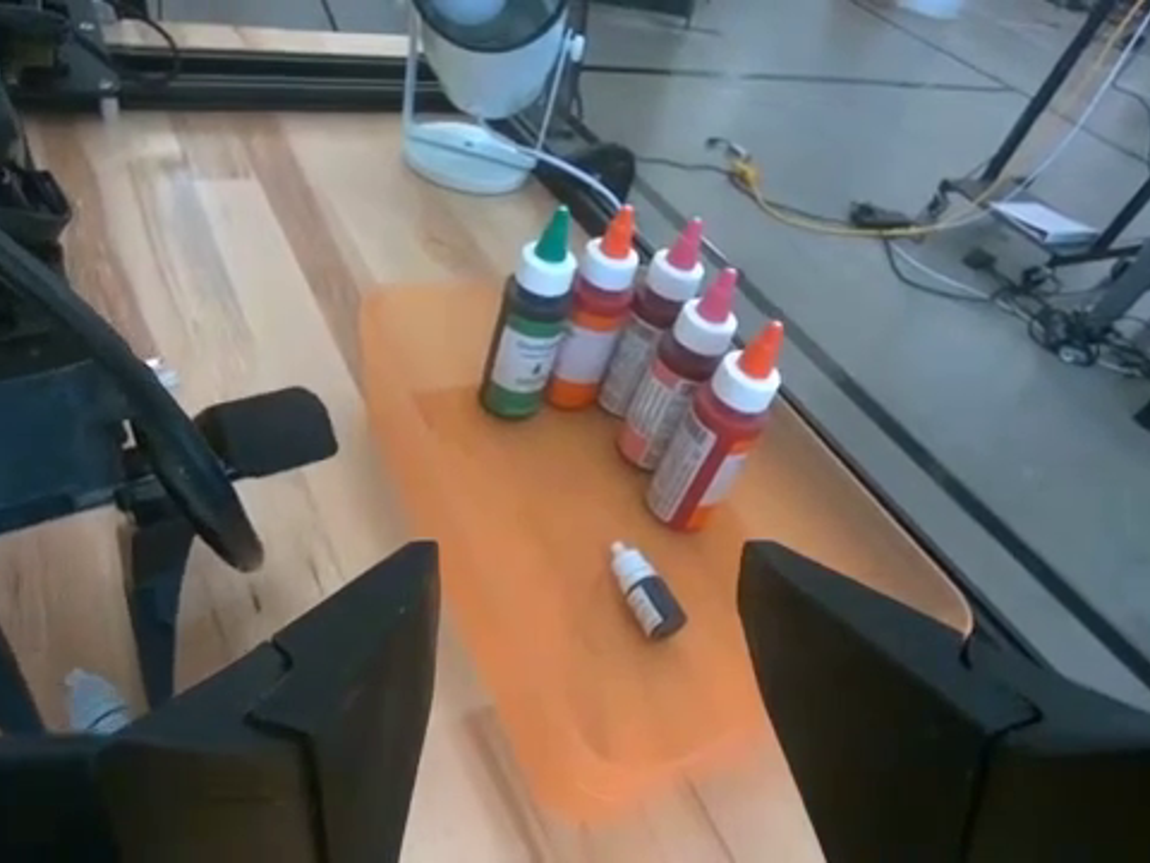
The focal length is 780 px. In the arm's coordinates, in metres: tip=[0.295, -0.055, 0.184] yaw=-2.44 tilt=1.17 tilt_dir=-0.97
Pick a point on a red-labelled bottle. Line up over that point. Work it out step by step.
Red-labelled bottle: pixel (715, 439)
Going straight down, the gripper lands: below the picture
Gap right in the picture ~ 0.115 m
Gap up in the picture ~ 0.188 m
Picture right, in the arm's axes = (cos(yaw), sin(yaw)) = (cos(-2.44), sin(-2.44)) = (-0.764, -0.645)
Picture up, in the arm's axes = (-sin(yaw), cos(yaw)) = (0.645, -0.764)
Move = gap right * picture right + gap up * picture up = 0.115 * (-0.764, -0.645) + 0.188 * (0.645, -0.764) = (0.033, -0.218) m
New position = tip + move = (0.295, -0.055) + (0.033, -0.218) = (0.328, -0.273) m
Distance to move = sqrt(0.033**2 + (-0.218)**2) = 0.220 m
Lined up to begin with (within 0.02 m)? 0.220 >= 0.02, so no
